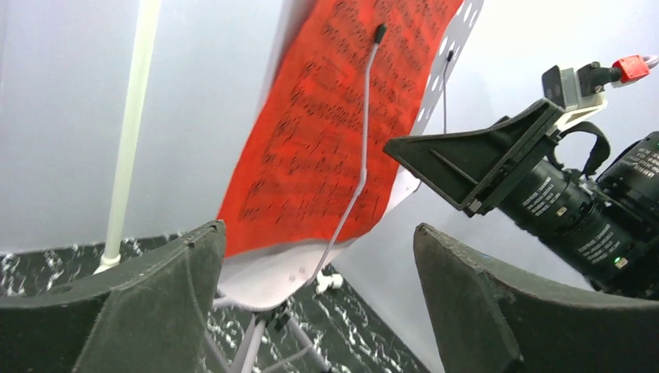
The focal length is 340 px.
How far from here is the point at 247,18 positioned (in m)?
0.690

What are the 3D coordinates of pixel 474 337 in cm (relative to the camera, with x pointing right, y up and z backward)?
(4.2, -4.1, -9.2)

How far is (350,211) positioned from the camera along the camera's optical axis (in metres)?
0.294

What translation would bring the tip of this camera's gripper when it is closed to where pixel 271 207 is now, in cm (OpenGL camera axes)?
(-3.0, 0.7, -6.2)

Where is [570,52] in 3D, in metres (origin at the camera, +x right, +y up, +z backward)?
(0.470, 0.261, -0.630)

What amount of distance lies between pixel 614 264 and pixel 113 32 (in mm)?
733

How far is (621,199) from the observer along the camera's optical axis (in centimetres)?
25.4

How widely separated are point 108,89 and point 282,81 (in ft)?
1.916

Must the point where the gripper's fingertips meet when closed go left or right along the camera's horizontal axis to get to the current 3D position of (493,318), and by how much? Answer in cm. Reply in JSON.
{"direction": "right", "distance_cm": 4.4}

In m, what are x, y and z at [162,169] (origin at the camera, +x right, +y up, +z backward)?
(-0.366, 0.047, -0.758)

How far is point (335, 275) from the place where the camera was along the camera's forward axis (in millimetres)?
953

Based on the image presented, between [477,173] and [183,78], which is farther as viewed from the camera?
[183,78]

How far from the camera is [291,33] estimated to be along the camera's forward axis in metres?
0.160

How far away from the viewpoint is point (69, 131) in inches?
23.65

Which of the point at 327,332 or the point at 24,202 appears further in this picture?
the point at 327,332

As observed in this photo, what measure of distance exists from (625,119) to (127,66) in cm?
88.5

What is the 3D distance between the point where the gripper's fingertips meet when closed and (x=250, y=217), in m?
0.064

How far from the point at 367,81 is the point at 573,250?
0.212 meters

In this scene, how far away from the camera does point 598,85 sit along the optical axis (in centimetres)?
26.1

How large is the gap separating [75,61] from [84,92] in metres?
0.053

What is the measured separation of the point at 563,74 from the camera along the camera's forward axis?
0.276m

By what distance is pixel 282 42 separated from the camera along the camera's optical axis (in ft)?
0.522

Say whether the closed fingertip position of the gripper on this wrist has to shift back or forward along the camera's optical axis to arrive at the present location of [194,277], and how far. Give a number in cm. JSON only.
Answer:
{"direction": "back", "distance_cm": 3.3}

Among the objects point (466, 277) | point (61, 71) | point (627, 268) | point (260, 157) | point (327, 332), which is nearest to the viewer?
point (466, 277)

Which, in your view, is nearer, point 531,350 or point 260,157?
point 531,350

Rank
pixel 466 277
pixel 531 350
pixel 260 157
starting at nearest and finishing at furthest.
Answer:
1. pixel 531 350
2. pixel 466 277
3. pixel 260 157

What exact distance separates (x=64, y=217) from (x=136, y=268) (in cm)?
75.6
